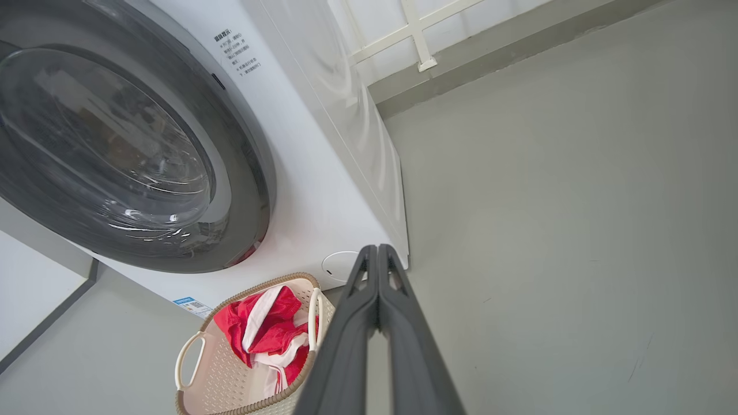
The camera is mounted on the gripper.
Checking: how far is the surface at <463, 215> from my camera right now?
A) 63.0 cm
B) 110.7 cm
A)
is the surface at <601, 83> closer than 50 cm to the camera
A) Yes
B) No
B)
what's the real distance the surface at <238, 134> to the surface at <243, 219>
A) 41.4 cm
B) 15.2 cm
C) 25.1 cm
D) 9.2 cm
B)
